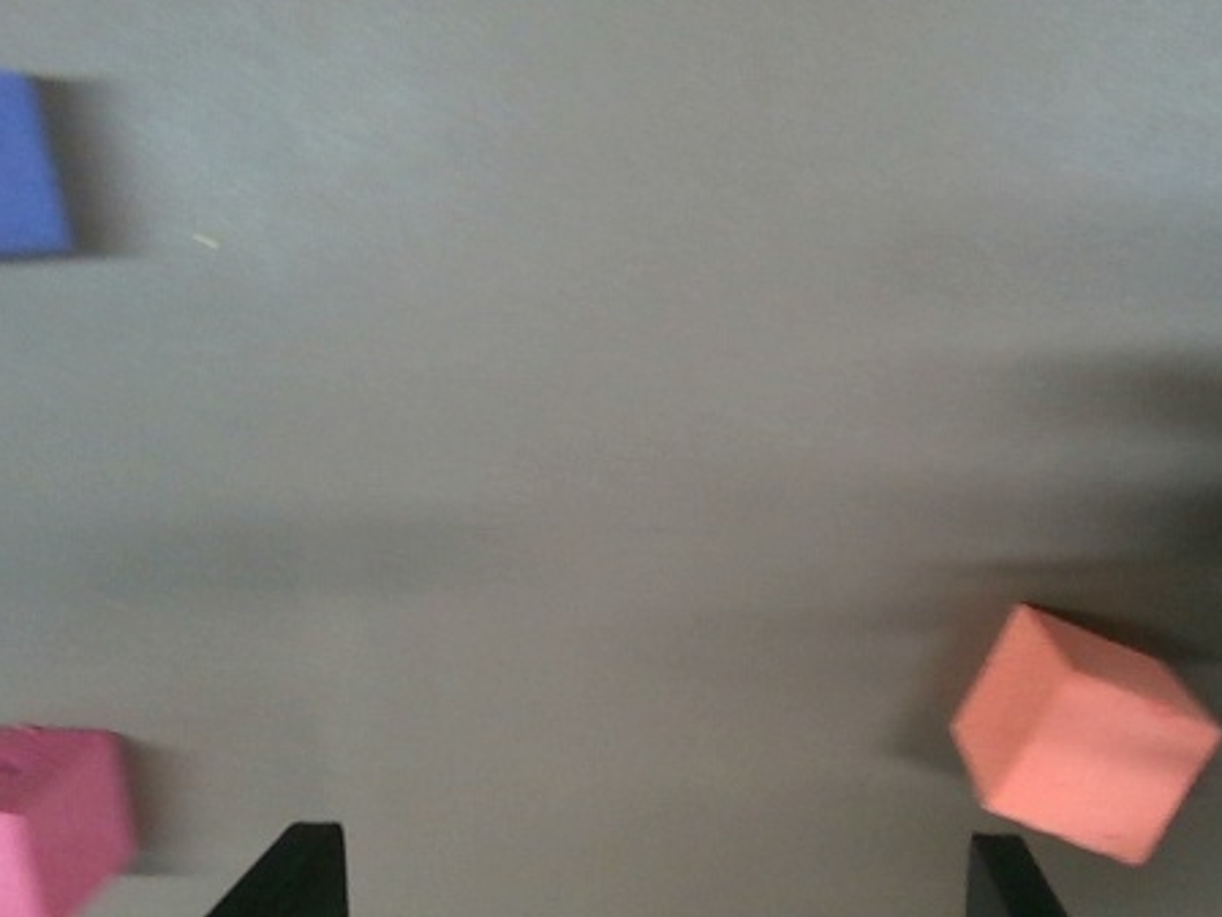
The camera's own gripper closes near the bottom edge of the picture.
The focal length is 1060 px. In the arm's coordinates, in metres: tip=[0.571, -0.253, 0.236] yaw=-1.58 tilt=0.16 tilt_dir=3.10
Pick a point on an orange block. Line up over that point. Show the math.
Orange block: at (1087, 736)
Spot straight below the gripper: (699, 503)
Offset right in the picture ≈ 0.132 m
Offset up in the picture ≈ -0.070 m
Picture right, in the arm's axes = (cos(yaw), sin(yaw)) = (cos(-1.58), sin(-1.58)) = (-0.009, -1.000)
Picture up, in the arm's axes = (-sin(yaw), cos(yaw)) = (1.000, -0.009)
Move = offset right × picture right + offset up × picture up = 0.132 × (-0.009, -1.000) + (-0.070) × (1.000, -0.009) = (-0.071, -0.131) m
Target = tip + move = (0.571, -0.253) + (-0.071, -0.131) = (0.500, -0.384) m
Distance to move = √((-0.071)² + (-0.131)²) = 0.149 m
Already lined up (within 0.02 m)? 0.149 ≥ 0.02, so no
